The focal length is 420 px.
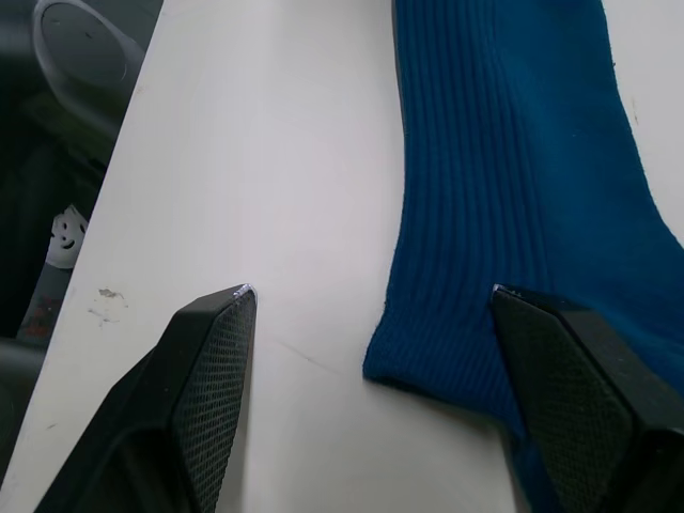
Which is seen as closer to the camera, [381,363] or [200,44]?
[381,363]

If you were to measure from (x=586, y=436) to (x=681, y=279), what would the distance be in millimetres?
67

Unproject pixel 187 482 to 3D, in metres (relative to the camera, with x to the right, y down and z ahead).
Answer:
(-0.023, 0.034, 0.062)

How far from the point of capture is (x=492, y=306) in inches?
3.84

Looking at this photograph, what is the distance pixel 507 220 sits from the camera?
10.4 centimetres

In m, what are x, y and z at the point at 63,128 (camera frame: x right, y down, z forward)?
(-0.197, -0.089, 0.292)

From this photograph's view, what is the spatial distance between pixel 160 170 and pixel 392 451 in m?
0.095

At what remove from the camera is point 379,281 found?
0.105 m

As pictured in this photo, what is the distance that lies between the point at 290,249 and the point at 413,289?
33mm

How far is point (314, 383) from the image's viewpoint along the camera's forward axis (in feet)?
0.317

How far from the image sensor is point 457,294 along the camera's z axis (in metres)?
0.101

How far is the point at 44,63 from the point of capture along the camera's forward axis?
0.856 ft

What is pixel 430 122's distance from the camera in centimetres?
11.9

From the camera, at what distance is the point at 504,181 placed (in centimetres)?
10.8

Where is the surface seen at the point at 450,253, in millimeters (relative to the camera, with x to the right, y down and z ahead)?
(27, 0, 104)

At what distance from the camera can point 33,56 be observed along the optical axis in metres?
0.256

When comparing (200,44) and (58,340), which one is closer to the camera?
(58,340)

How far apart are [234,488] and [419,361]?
0.159 feet

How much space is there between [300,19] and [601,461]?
0.478ft

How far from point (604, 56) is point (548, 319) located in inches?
4.51
